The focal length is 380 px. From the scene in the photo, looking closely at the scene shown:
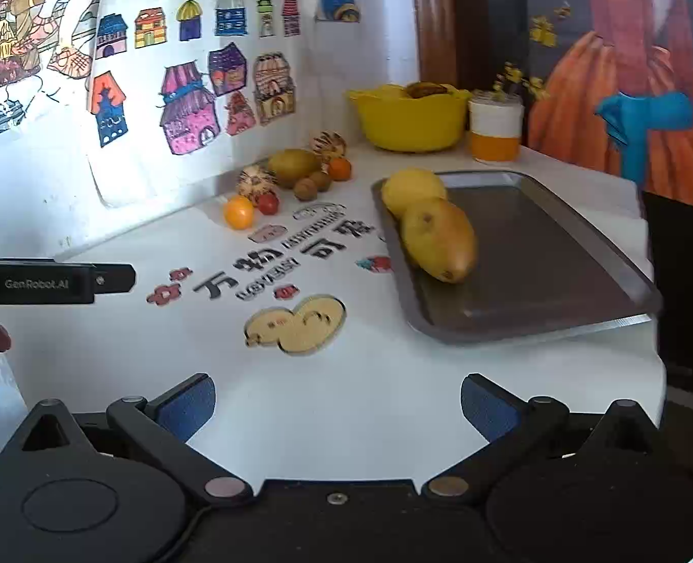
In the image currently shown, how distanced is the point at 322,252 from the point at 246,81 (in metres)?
0.285

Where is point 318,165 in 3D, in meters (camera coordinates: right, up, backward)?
(-0.036, 0.152, -0.480)

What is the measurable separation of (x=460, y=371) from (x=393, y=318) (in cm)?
6.2

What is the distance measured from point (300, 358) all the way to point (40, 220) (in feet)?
1.048

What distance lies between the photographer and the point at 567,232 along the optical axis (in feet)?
1.087

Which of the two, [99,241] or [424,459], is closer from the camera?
[424,459]

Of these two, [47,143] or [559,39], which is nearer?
[47,143]

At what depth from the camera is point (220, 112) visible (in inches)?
16.82

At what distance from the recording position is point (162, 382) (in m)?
0.213

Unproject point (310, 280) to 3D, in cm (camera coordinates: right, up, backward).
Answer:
(-2.8, 0.1, -29.9)

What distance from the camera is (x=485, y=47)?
70.8cm

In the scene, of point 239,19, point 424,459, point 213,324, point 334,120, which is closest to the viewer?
point 424,459

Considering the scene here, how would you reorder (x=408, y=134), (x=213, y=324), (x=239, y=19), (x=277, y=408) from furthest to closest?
(x=408, y=134) > (x=239, y=19) > (x=213, y=324) > (x=277, y=408)

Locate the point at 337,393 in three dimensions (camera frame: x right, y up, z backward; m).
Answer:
(-0.005, -0.061, -0.202)

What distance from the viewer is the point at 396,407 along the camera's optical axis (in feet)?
0.624

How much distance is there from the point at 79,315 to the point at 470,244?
0.322 metres

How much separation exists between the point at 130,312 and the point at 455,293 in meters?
0.256

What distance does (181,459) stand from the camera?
0.199 ft

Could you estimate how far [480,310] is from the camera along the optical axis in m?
0.251

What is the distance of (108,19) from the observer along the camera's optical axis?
268mm

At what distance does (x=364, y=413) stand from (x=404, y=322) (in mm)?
78

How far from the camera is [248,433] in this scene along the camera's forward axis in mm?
182
